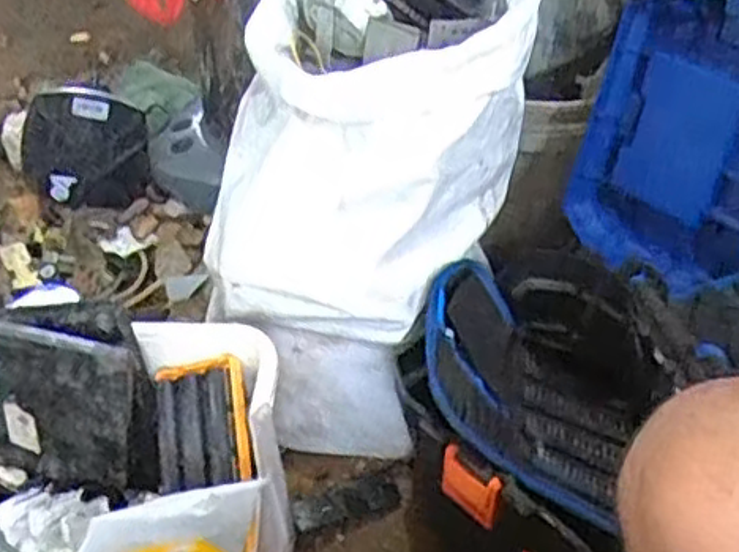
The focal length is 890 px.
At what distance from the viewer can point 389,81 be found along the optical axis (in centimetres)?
65.5

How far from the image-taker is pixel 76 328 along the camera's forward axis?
696 millimetres

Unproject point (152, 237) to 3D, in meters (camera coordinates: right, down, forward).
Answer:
(-0.295, -0.053, 1.212)

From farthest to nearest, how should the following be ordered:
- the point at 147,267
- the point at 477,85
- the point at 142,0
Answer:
the point at 147,267
the point at 142,0
the point at 477,85

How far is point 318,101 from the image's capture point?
26.40 inches

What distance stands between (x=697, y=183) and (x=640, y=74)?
11.1 cm

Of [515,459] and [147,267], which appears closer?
[515,459]

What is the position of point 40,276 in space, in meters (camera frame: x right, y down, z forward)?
(-0.413, 0.001, 1.121)

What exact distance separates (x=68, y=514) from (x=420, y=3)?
1.674 feet

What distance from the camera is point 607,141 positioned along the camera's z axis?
83.9 centimetres

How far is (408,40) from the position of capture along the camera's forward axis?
73.7 centimetres

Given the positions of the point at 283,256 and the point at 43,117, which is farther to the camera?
the point at 43,117

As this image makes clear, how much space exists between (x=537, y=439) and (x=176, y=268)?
622mm

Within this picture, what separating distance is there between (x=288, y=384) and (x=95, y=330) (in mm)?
230

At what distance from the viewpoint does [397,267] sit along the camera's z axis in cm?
77.2

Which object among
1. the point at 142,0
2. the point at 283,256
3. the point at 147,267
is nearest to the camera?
the point at 283,256

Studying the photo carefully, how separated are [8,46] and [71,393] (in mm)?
1109

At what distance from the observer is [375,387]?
34.71 inches

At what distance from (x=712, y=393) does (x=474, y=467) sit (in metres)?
0.321

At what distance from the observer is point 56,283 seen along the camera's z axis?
112.9cm

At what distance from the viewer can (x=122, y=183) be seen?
4.156 feet

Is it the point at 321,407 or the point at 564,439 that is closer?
the point at 564,439

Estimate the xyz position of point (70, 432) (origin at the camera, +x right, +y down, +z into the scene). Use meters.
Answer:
(-0.240, 0.126, 0.717)
